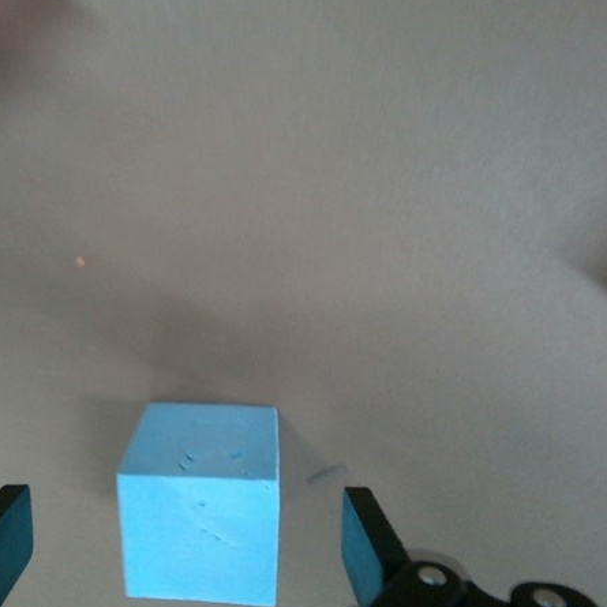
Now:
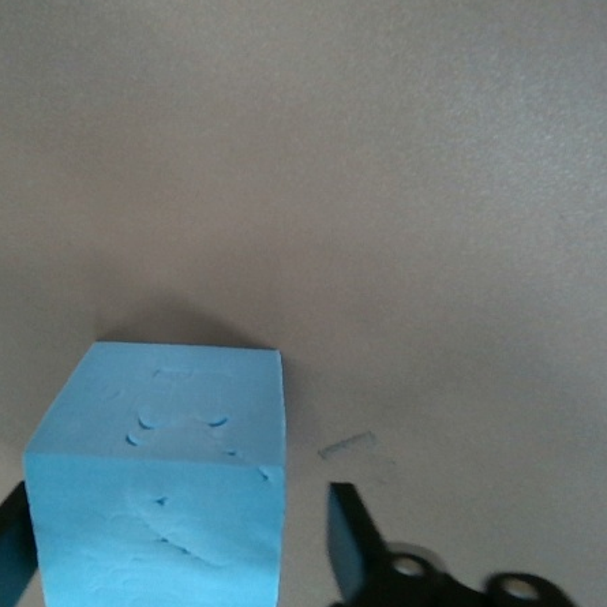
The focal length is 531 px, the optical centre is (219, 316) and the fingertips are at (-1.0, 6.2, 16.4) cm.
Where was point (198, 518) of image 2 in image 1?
[225, 515]
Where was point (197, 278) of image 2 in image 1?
[218, 360]
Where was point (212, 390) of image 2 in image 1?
[231, 434]
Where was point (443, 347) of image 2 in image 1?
[390, 403]
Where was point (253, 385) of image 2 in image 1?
[258, 430]
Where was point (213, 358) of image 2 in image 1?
[231, 412]
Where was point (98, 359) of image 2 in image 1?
[155, 415]
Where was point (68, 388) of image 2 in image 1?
[138, 436]
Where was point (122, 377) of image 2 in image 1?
[172, 426]
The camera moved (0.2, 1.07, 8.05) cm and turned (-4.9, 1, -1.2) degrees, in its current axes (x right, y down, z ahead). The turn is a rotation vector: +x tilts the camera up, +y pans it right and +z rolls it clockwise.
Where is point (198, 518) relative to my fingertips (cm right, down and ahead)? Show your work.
Same point in image 1: (225, 515)
Lens distortion: small
With the camera's turn undone = (225, 515) rotated by (4.9, -1, 1.2) degrees = (212, 465)
Disparity in y = 465 - 518 = -53 px
Pixels from centre = 465 - 316 = 149 px
Depth = (focal length * move down - pixels from centre * move ahead) / disparity = (531 * 1.07 - 149 * 8.05) / (-53) = (568.17 - 1199.45) / (-53) = -631.28 / (-53) = 11.9 cm
Right of the camera = (x - centre x) * depth / focal length = (198 - 219) * 11.9 / 531 = -0.5 cm
Down from the camera = (y - centre y) * depth / focal length = (518 - 316) * 11.9 / 531 = 4.5 cm
Offset = (right, down, depth) - fingertips = (-0.5, 4.5, 11.9) - (-1.0, 6.2, 16.4) = (0.5, -1.7, -4.5) cm
If I closed now, would that point be between the fingertips? no
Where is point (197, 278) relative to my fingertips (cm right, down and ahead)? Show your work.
Same point in image 1: (218, 360)
Lens distortion: small
With the camera's turn undone = (218, 360) rotated by (4.9, -1, 1.2) degrees = (208, 314)
Disparity in y = 314 - 278 = 36 px
Pixels from centre = 314 - 316 = -2 px
Depth = (focal length * move down - pixels from centre * move ahead) / disparity = (531 * 1.07 - (-2) * 8.05) / 36 = (568.17 - (-16.1)) / 36 = 584.27 / 36 = 16.2 cm
Right of the camera = (x - centre x) * depth / focal length = (197 - 219) * 16.2 / 531 = -0.7 cm
Down from the camera = (y - centre y) * depth / focal length = (278 - 316) * 16.2 / 531 = -1.2 cm
Offset = (right, down, depth) - fingertips = (-0.7, -1.2, 16.2) - (-1.0, 6.2, 16.4) = (0.3, -7.4, -0.2) cm
If I closed now, would that point be between the fingertips? no
